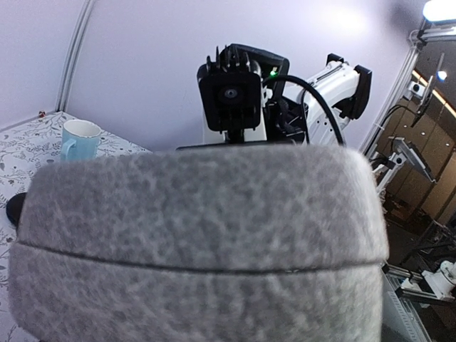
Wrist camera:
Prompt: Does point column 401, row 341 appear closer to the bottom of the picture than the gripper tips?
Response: yes

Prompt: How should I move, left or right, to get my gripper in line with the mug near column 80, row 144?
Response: left

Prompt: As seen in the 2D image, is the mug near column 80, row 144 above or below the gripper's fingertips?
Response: above

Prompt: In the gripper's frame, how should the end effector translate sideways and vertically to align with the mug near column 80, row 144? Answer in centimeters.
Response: left by 27.7 cm, down by 4.5 cm

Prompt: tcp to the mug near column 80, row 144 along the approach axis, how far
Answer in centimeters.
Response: 31.8 cm

